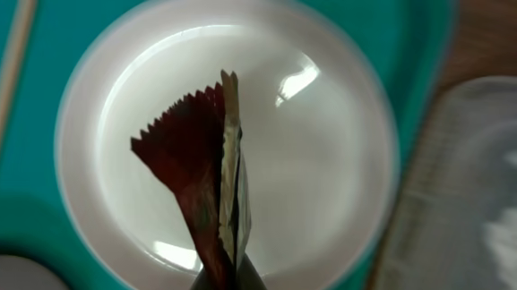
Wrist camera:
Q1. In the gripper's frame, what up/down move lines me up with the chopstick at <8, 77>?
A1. Go 4.6 cm up.

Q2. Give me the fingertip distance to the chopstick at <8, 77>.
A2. About 16.4 cm straight-line.

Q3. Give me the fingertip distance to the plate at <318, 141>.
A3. About 8.5 cm straight-line.

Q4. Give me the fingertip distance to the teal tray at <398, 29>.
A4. About 13.5 cm straight-line.

